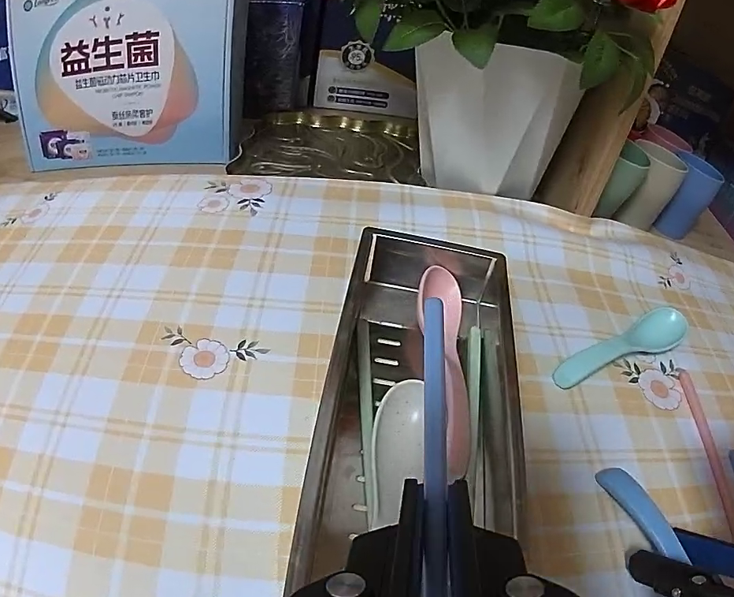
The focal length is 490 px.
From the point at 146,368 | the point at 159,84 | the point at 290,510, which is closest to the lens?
the point at 290,510

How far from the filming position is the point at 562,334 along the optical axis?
32.7cm

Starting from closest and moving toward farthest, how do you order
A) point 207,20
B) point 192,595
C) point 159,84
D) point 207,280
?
point 192,595
point 207,280
point 207,20
point 159,84

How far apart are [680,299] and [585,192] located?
13.6cm

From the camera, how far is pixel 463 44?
299 millimetres

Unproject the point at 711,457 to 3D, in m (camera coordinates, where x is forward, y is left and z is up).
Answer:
(0.256, -0.233, -0.103)

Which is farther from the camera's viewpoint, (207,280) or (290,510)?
(207,280)

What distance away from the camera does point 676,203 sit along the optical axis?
19.55 inches

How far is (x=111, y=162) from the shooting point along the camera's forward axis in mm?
485

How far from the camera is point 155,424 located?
238mm

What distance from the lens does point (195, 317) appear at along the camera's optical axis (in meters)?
0.298

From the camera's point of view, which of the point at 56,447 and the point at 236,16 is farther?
the point at 236,16

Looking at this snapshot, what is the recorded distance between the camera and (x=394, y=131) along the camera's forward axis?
0.595 metres

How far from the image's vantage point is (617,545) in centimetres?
20.9

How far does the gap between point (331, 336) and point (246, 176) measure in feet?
0.701

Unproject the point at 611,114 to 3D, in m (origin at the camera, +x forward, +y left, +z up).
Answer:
(0.368, -0.207, 0.170)

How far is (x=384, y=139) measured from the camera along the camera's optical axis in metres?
0.581

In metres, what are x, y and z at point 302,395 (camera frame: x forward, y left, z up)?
(0.264, 0.037, -0.053)

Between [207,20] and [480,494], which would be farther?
[207,20]

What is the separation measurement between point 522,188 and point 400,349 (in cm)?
24.1

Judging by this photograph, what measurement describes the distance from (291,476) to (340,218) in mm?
228

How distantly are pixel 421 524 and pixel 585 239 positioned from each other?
375 millimetres

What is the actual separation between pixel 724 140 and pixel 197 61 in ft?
2.492
